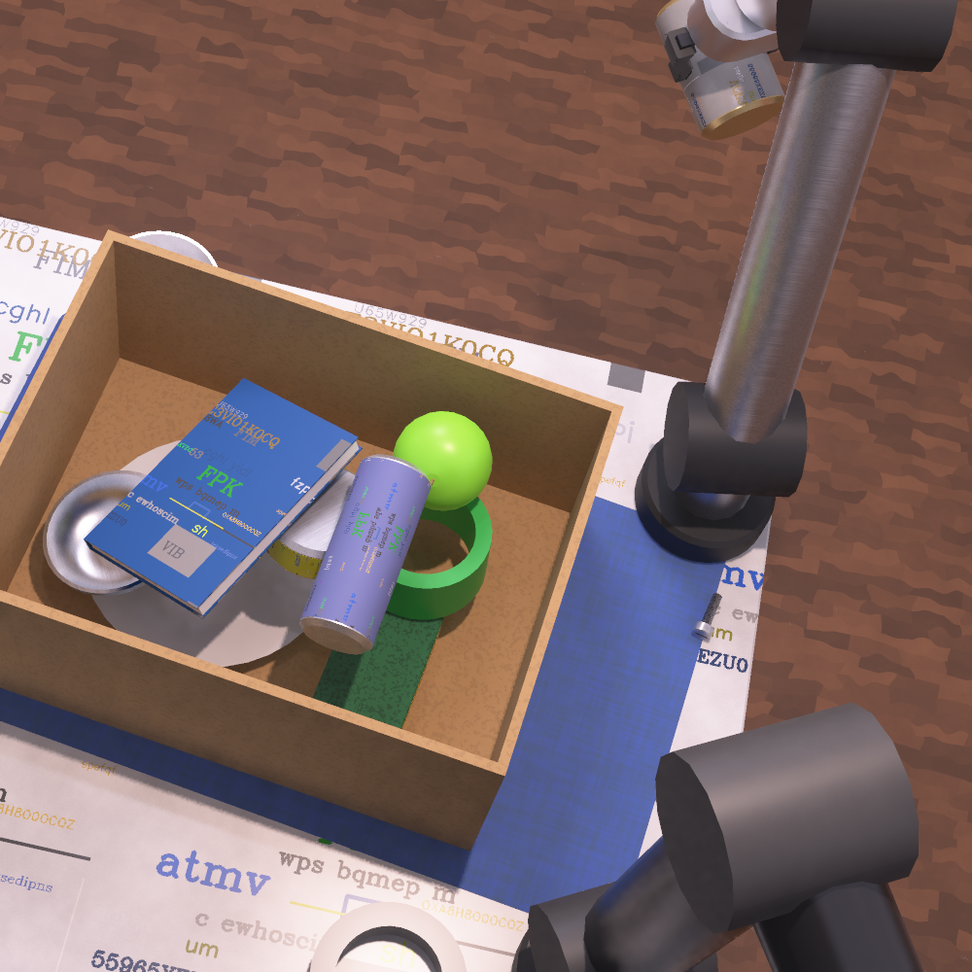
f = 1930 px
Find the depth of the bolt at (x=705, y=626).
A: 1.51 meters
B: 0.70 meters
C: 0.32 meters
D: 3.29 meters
A
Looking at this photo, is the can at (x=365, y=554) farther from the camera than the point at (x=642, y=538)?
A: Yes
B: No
B
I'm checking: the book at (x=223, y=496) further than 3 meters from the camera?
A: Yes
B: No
B
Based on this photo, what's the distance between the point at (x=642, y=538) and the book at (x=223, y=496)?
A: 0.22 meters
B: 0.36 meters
B
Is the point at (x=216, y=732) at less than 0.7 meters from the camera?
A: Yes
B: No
B
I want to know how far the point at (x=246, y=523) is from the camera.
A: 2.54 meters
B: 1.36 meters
B
